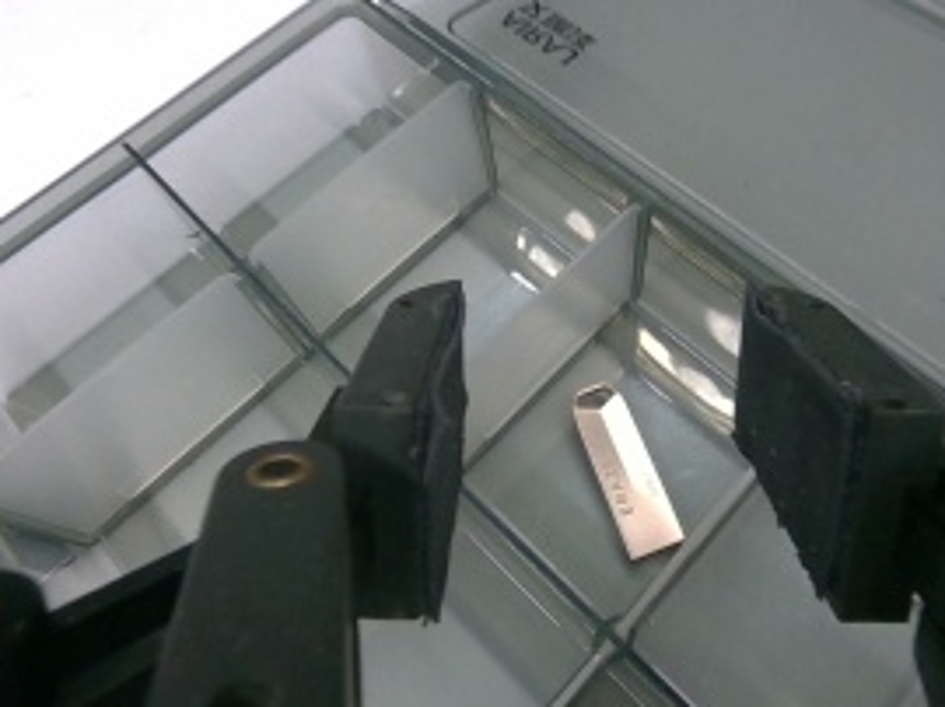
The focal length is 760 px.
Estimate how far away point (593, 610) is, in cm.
15.3
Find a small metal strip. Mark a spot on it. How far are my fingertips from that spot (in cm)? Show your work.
Where the fingertips would meet: at (598, 340), depth ~ 11.2 cm
Small metal strip: at (645, 516), depth ~ 15.7 cm
Ahead = object depth - fingertip depth = 15.7 - 11.2 = 4.5 cm
Right of the fingertips ~ 1.3 cm
Down from the fingertips ~ 3.9 cm
Distance = sqrt(ahead**2 + right**2 + down**2) = sqrt(4.5**2 + 1.3**2 + 3.9**2) = 6.1 cm
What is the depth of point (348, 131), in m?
0.214
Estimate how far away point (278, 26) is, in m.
0.179
